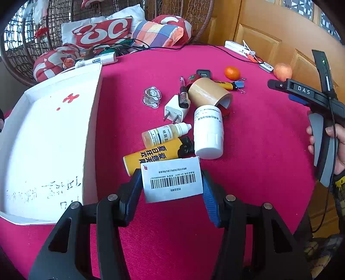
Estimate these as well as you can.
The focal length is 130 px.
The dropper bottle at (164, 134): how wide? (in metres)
I'd say 0.018 m.
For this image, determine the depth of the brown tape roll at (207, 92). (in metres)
The brown tape roll at (207, 92) sits about 0.165 m away.
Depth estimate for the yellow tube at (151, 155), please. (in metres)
Around 0.137 m.
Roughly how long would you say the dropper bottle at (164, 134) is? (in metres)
Maybe 0.061 m.
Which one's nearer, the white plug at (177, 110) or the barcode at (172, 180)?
The barcode is nearer.
